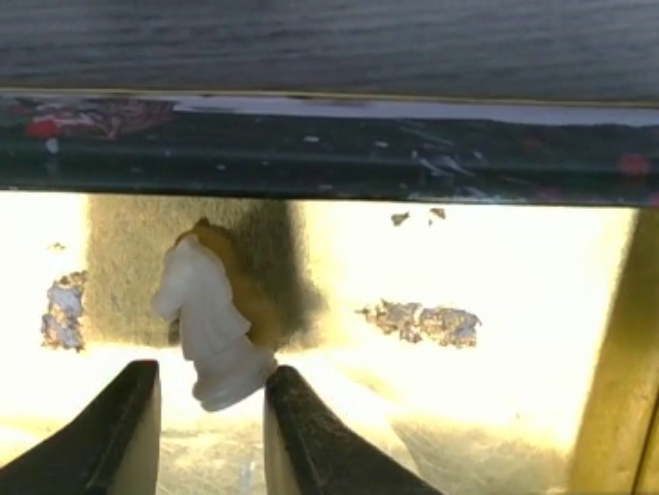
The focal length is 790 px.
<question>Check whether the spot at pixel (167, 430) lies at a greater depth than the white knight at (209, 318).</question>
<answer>Yep.</answer>
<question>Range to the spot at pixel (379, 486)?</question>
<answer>0.086 metres.</answer>
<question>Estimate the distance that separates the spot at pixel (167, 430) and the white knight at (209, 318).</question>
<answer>0.038 metres.</answer>
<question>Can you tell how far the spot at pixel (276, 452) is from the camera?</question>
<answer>0.113 metres.</answer>
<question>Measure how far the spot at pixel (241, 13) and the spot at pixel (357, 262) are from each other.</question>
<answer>0.051 metres.</answer>
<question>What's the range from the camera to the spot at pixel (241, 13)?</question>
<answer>0.140 metres.</answer>
